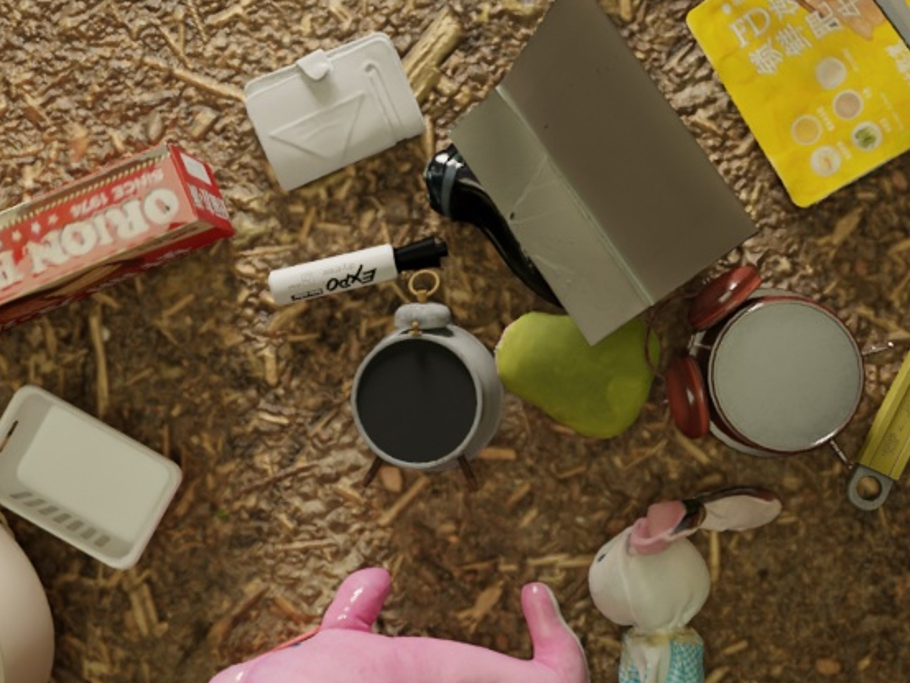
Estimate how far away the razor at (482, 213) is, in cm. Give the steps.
Edge pixels: (444, 147), (557, 307)
Actual size across the view ≈ 13.6 cm
Size in pixels = sqrt((557 - 444)^2 + (307 - 147)^2) = 196 px
Focal length ≈ 1510 px
Distance = focal length * actual size / size in pixels = 1510 * 13.6 / 196 = 104.8 cm
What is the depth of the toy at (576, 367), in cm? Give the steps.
Edge pixels: (493, 352), (658, 352)
Actual size across the view ≈ 11.2 cm
Size in pixels = 658 - 493 = 165 px
Distance = focal length * actual size / size in pixels = 1510 * 11.2 / 165 = 102.5 cm
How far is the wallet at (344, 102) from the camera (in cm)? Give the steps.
Edge pixels: (258, 140), (406, 75)
Actual size across the view ≈ 11.4 cm
Size in pixels = sqrt((406 - 258)^2 + (140 - 75)^2) = 162 px
Distance = focal length * actual size / size in pixels = 1510 * 11.4 / 162 = 106.3 cm
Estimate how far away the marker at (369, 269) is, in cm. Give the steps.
Edge pixels: (269, 290), (447, 249)
Actual size across the view ≈ 12.8 cm
Size in pixels = sqrt((447 - 269)^2 + (290 - 249)^2) = 183 px
Distance = focal length * actual size / size in pixels = 1510 * 12.8 / 183 = 105.6 cm
